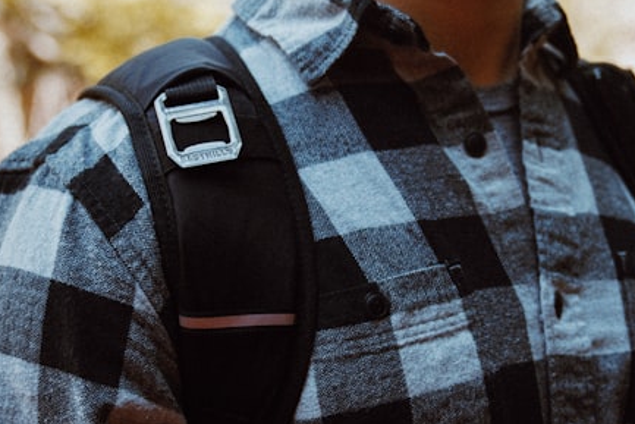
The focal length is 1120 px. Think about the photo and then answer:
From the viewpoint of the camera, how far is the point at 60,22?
5330mm

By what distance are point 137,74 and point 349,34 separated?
0.76 ft

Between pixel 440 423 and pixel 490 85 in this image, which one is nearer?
pixel 440 423

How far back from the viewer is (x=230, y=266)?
1013 millimetres

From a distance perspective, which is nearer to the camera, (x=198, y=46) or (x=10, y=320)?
(x=10, y=320)

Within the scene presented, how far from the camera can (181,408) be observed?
101cm

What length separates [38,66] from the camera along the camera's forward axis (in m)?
5.64

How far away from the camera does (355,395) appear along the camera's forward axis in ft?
3.43

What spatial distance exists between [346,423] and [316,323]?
0.32 ft

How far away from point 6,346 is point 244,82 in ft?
1.15

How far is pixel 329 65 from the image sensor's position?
3.92 feet

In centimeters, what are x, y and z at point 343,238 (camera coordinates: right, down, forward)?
(3, 3, 109)

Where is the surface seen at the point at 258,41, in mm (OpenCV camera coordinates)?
(-64, -186, 1248)

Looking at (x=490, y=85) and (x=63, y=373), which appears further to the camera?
(x=490, y=85)

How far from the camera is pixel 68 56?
526 centimetres

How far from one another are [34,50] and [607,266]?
15.1 feet

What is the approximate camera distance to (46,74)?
5657mm

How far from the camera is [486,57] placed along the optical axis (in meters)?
1.34

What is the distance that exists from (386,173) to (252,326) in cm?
24

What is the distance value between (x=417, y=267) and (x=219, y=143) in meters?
0.23

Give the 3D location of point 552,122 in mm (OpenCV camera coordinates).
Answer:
(283, -107, 1345)
